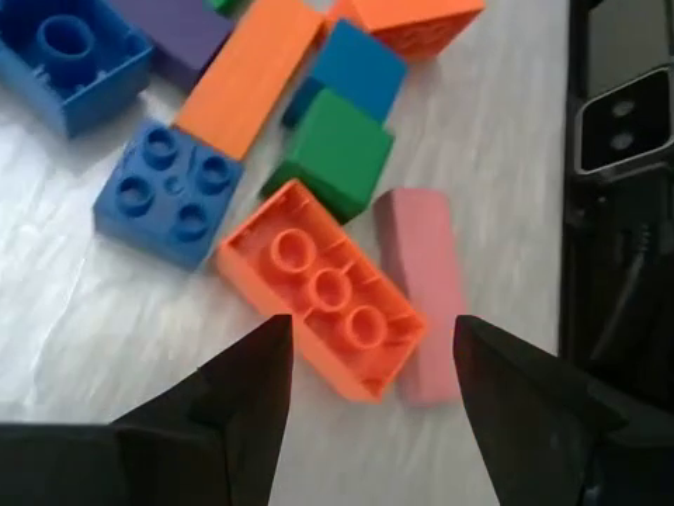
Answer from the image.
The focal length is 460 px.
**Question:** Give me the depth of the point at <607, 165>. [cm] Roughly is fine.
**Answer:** The camera is 21 cm from the point at <607, 165>.

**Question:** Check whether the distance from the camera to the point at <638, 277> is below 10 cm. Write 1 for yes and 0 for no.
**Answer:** 0

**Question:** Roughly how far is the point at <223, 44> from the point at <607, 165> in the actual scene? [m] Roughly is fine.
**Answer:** My estimate is 0.18 m.

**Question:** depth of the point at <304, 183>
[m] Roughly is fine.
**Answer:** About 0.14 m from the camera.

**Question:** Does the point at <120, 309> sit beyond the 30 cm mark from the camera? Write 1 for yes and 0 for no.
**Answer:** 0

